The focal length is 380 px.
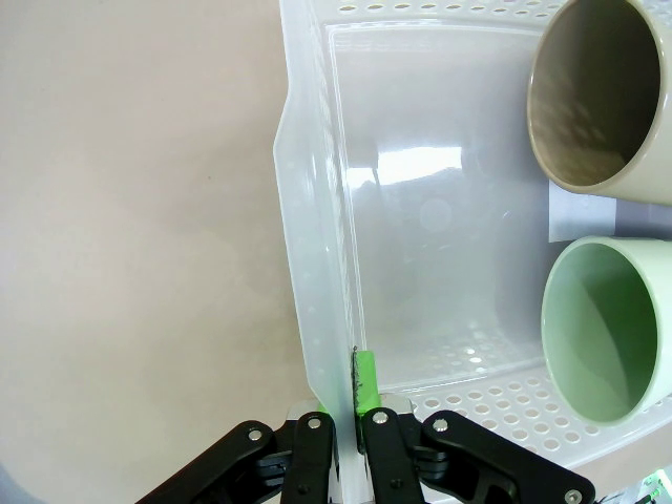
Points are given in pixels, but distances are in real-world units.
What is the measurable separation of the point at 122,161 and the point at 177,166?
0.037 meters

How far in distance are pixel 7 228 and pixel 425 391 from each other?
0.309 metres

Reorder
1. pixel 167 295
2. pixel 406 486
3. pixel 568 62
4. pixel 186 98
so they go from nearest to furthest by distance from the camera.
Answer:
pixel 406 486
pixel 568 62
pixel 186 98
pixel 167 295

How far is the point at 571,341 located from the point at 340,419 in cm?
14.1

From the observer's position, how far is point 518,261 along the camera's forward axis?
19.5 centimetres

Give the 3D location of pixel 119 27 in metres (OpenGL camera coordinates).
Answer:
(-0.127, 0.135, -0.168)

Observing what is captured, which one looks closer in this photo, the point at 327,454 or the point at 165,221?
the point at 327,454

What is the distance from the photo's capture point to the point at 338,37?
169 mm

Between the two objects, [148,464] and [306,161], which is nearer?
[306,161]

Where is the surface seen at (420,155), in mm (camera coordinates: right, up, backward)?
(43, 51, -183)

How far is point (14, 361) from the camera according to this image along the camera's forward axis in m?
0.235

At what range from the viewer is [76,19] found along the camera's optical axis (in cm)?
16.6

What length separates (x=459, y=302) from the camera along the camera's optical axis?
20.1 centimetres

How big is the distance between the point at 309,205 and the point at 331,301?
0.087ft

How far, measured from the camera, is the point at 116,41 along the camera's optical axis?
17.1 cm

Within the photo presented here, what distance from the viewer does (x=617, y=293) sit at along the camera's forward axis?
6.71 inches

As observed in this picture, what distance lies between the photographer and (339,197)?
187 millimetres

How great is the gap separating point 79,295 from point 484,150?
0.262 m

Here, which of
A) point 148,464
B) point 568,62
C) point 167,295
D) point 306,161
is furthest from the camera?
point 148,464

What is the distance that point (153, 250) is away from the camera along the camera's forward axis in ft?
0.659

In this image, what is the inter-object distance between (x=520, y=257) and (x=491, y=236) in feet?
0.072

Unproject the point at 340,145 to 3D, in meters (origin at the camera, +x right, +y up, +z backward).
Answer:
(0.003, 0.055, -0.182)

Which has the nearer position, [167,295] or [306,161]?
[306,161]
